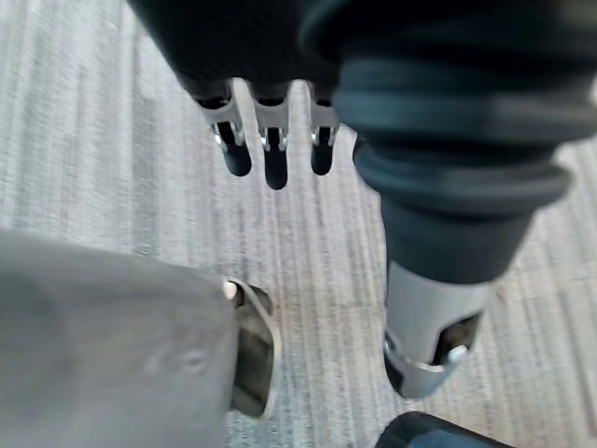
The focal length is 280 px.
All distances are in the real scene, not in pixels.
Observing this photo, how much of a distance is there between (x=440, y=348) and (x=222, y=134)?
0.472 ft

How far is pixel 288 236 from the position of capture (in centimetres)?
44.8

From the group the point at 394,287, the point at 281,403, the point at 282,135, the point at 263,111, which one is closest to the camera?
the point at 394,287

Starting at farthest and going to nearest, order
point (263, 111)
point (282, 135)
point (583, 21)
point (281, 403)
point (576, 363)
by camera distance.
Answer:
point (576, 363) → point (281, 403) → point (282, 135) → point (263, 111) → point (583, 21)

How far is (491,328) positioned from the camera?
544 millimetres

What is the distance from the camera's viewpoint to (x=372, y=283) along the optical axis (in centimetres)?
47.9

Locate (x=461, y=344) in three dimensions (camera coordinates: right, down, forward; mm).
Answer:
(37, 27, 67)

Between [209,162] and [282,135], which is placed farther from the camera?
[209,162]

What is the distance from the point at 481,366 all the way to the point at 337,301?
12.17 inches

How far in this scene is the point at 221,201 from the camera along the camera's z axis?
427 millimetres

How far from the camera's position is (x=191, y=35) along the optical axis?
0.064 metres

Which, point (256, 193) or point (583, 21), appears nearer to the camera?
point (583, 21)

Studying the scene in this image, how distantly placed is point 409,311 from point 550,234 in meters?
0.808

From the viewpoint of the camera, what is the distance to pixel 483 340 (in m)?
0.531

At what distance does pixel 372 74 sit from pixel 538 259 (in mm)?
773

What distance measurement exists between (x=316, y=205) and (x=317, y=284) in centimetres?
13.1

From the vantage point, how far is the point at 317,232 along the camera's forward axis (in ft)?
1.529

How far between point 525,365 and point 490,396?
4.40 inches

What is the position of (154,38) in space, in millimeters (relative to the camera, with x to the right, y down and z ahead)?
(-38, -49, 71)

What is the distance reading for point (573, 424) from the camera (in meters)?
0.561

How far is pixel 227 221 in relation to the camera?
42.3 centimetres

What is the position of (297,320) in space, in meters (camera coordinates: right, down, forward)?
(-0.015, 0.132, 0.423)

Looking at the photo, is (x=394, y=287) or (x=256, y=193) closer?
(x=394, y=287)
